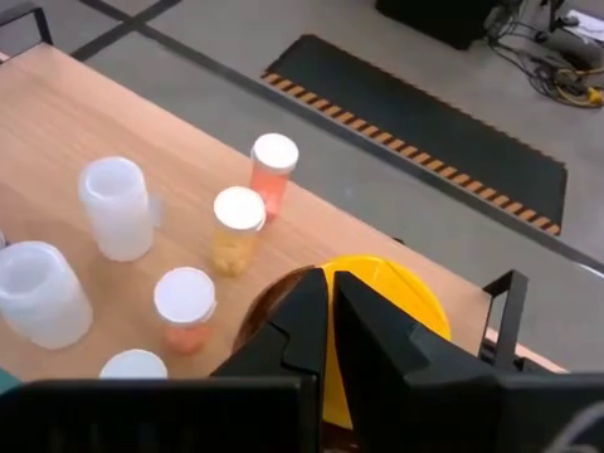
For this image, is pixel x=107, y=162 less than 0.4 m away from the camera? Reply YES or NO.
Answer:
YES
Compare the depth of pixel x=108, y=215 and pixel x=554, y=107. Which is farther?
Answer:
pixel x=554, y=107
How far does the camera sit from pixel x=300, y=59 in m? Just the number.
Answer:
1.94
Is pixel x=93, y=23 less than 0.7 m from the camera? Reply YES or NO.
Answer:
NO
